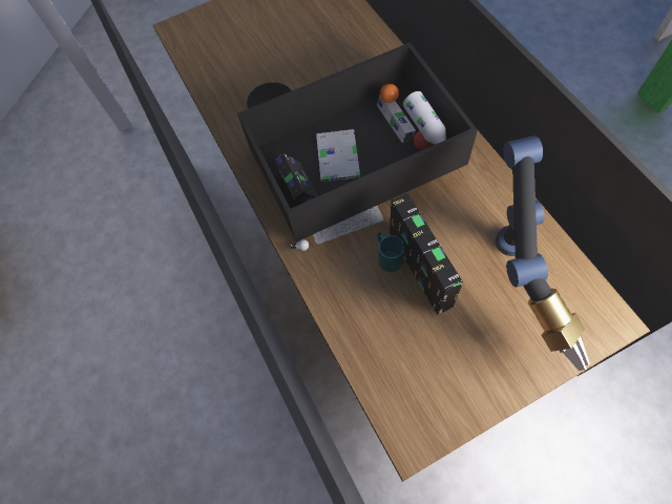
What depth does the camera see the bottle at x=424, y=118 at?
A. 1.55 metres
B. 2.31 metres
A. 1.55 metres

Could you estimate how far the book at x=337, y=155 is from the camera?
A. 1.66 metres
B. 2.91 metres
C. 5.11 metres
A. 1.66 metres

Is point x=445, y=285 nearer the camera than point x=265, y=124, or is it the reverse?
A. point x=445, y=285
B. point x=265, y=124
A. point x=445, y=285

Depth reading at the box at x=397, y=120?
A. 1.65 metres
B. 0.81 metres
A. 1.65 metres

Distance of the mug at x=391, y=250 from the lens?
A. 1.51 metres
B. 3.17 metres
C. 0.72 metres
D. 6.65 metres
A. 1.51 metres

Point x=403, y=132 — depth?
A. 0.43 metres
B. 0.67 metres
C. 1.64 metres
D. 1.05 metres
C. 1.64 metres

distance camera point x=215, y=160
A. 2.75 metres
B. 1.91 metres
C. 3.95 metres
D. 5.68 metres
A. 2.75 metres

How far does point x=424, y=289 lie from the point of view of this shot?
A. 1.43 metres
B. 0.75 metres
A. 1.43 metres

